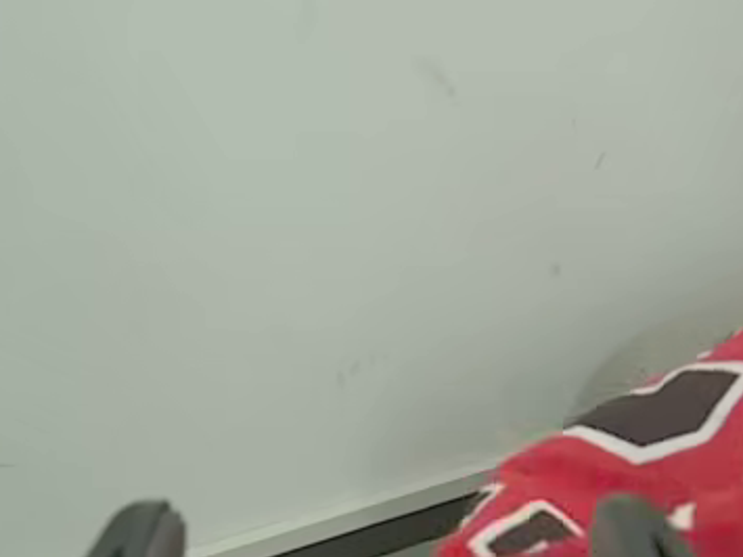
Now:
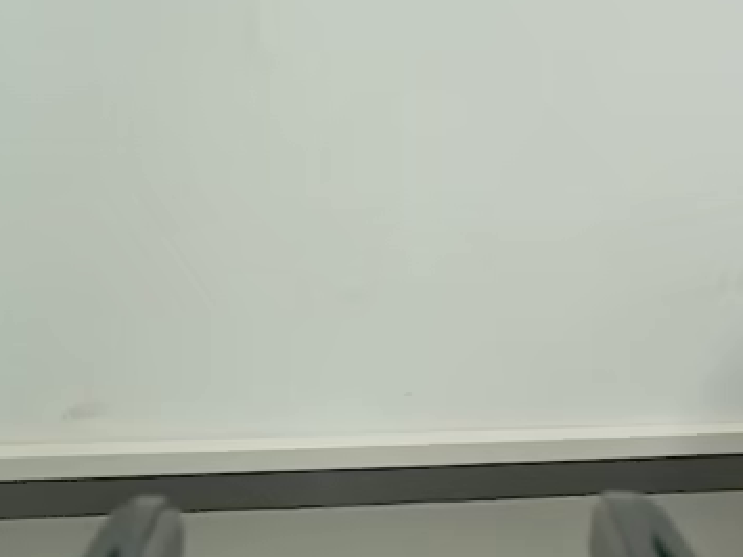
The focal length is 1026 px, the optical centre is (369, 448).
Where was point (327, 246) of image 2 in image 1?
out of view
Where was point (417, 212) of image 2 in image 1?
[39, 377]
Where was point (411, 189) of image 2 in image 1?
[26, 358]
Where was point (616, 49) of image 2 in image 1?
[186, 194]
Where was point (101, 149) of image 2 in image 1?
out of view
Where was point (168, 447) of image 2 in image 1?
out of view
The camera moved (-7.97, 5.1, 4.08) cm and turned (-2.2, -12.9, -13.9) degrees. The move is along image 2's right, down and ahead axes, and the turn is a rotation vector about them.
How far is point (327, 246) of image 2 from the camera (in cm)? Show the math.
Same point in image 1: out of view, so can't triangulate
Depth ≈ 72.0 cm
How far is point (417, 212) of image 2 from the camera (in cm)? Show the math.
Same point in image 1: (39, 377)
Lens distortion: small
With the camera's turn undone = (39, 377) rotated by (2.2, 12.9, 13.9) degrees = (307, 294)
Disparity in x = 307 - 417 = -110 px
Pixels from centre = 307 - 369 = -62 px
Depth = (focal length × move right - pixels from centre × move ahead) / disparity = (1026 × (-7.97) - (-62) × 4.08) / (-110) = (-8177.22 - (-252.96)) / (-110) = -7924.26 / (-110) = 72.0 cm
